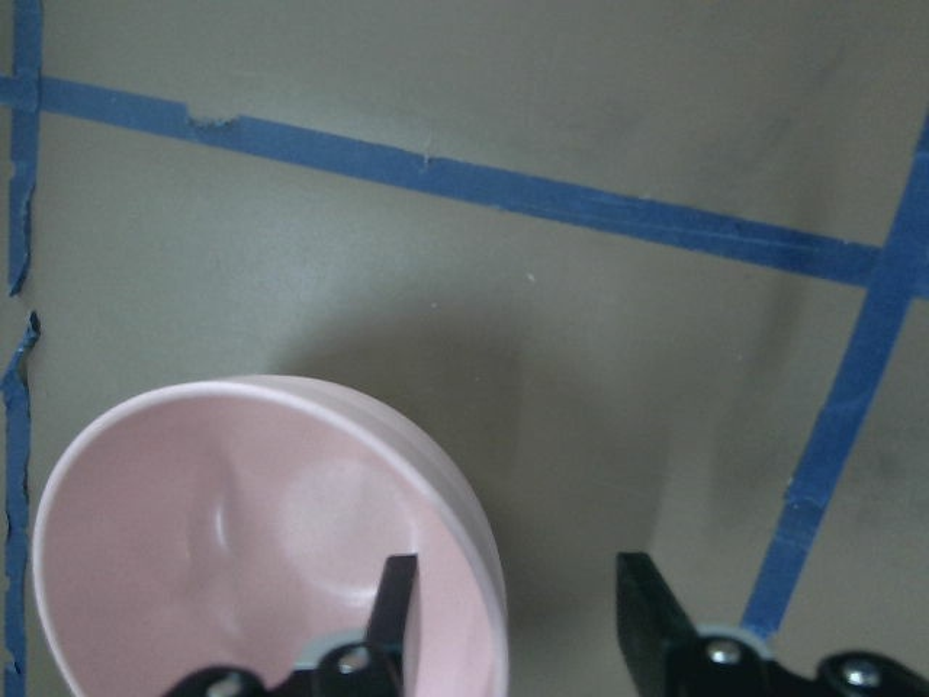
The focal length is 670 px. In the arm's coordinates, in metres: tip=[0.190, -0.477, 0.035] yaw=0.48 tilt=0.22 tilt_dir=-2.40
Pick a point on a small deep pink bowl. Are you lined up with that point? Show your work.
Small deep pink bowl: at (221, 523)
Where the gripper would land: (517, 593)
Gap right in the picture ~ -0.103 m
Gap up in the picture ~ -0.006 m, after correcting for the viewing angle (in raw pixels, the point is above the landing spot)
Picture right, in the arm's axes = (cos(yaw), sin(yaw)) = (cos(0.48), sin(0.48)) = (0.887, 0.462)
Picture up, in the arm's axes = (-sin(yaw), cos(yaw)) = (-0.462, 0.887)
Move = gap right * picture right + gap up * picture up = -0.103 * (0.887, 0.462) + (-0.006) * (-0.462, 0.887) = (-0.089, -0.053) m
Goal = tip + move = (0.190, -0.477) + (-0.089, -0.053) = (0.101, -0.530) m
Length of the move = sqrt((-0.089)**2 + (-0.053)**2) = 0.104 m
Lined up (within 0.02 m)? 0.104 >= 0.02, so no
